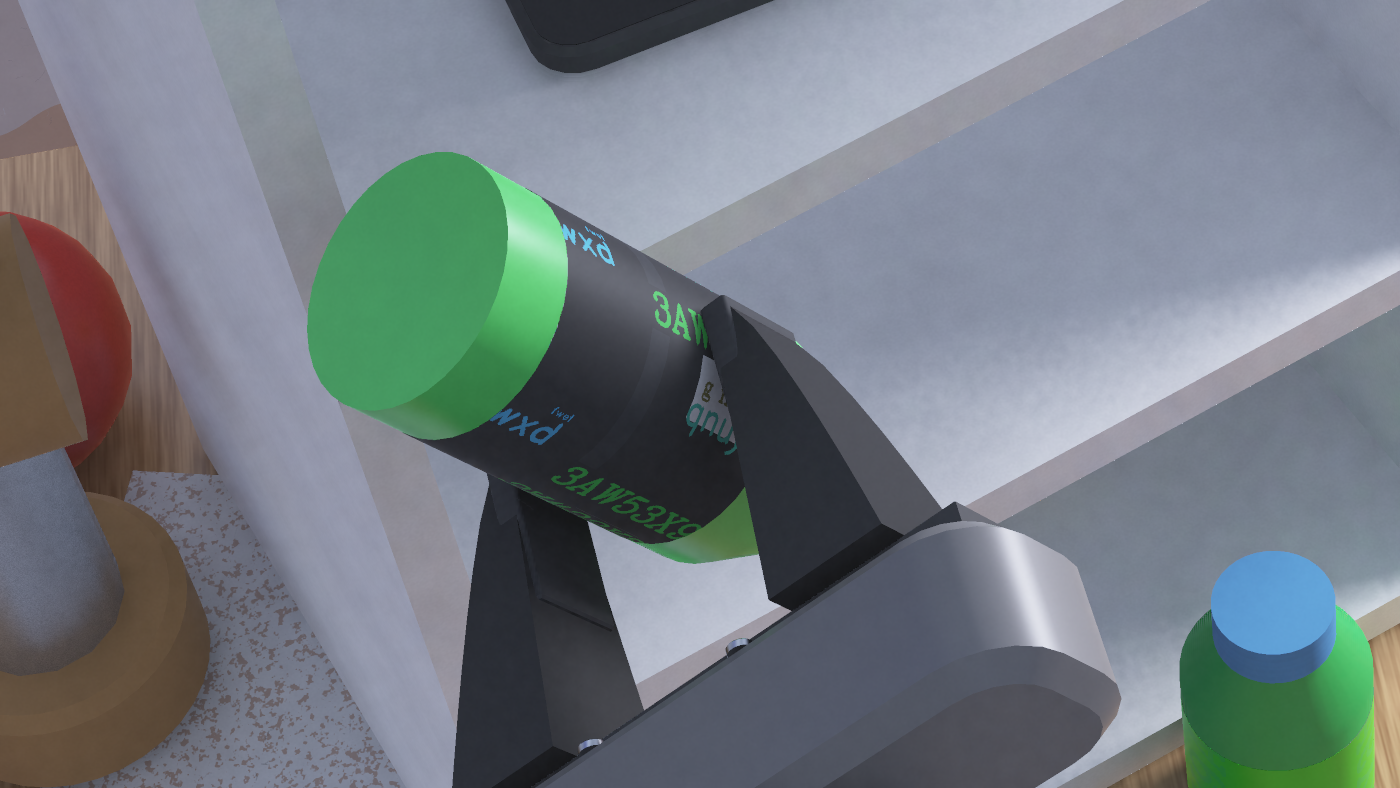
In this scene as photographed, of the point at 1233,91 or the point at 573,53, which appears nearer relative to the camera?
the point at 573,53

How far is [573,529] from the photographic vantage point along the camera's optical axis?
2.375ft

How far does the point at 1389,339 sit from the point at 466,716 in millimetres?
411

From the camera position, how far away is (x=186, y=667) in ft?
3.574

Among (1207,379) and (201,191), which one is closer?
(201,191)

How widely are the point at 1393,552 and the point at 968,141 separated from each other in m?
0.177

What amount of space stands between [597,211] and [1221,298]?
20.3cm

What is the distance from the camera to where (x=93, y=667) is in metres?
1.072

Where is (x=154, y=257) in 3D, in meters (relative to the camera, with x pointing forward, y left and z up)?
(0.998, 0.137, 0.034)

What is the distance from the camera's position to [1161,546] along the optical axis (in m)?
1.073

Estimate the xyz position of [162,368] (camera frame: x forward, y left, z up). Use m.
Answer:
(1.177, 0.159, 0.008)

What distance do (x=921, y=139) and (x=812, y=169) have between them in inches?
1.03

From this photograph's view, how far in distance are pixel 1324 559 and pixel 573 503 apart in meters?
0.408

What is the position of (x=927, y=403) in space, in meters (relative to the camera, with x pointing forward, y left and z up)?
(0.937, -0.054, -0.002)

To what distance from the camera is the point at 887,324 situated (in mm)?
953

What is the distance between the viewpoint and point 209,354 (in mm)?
988

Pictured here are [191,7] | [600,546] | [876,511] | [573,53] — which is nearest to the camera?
[876,511]

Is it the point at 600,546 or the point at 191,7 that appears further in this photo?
the point at 600,546

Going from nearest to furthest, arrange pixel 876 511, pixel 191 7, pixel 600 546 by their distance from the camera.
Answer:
pixel 876 511
pixel 191 7
pixel 600 546

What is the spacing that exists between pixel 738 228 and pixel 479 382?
0.494ft

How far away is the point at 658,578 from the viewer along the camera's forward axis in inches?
36.16

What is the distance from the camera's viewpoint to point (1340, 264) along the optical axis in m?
0.945

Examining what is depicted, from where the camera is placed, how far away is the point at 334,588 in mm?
985
